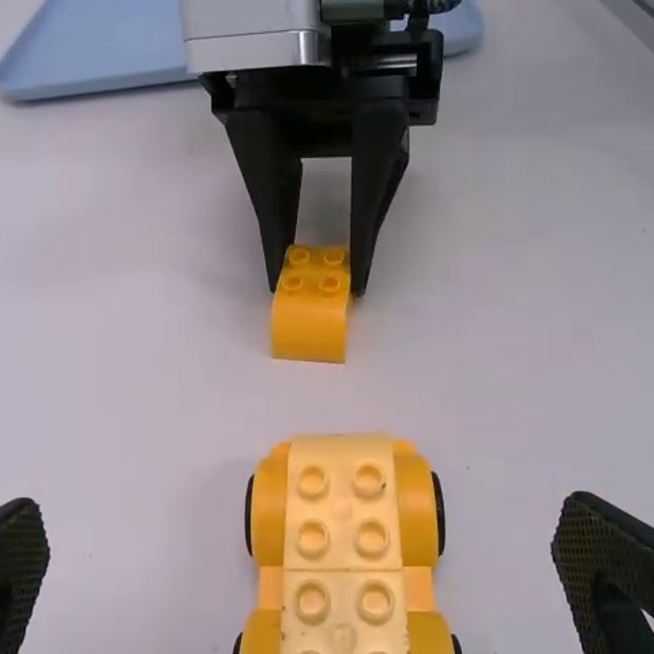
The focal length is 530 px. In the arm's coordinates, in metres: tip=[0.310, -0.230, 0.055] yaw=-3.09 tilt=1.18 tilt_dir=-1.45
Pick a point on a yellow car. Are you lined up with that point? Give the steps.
Yellow car: at (342, 525)
Spot straight below the gripper: (333, 602)
Gap right in the picture ≈ 0.004 m
Gap up in the picture ≈ 0.020 m
Picture right, in the arm's axes = (cos(yaw), sin(yaw)) = (cos(-3.09), sin(-3.09)) = (-0.999, -0.052)
Picture up, in the arm's axes = (-sin(yaw), cos(yaw)) = (0.052, -0.999)
Move = gap right × picture right + gap up × picture up = 0.004 × (-0.999, -0.052) + 0.020 × (0.052, -0.999) = (-0.003, -0.020) m
New position = tip + move = (0.310, -0.230) + (-0.003, -0.020) = (0.307, -0.250) m
Length of the move = √((-0.003)² + (-0.020)²) = 0.02022 m
Lined up (within 0.02 m)? 0.02022 ≥ 0.02, so no
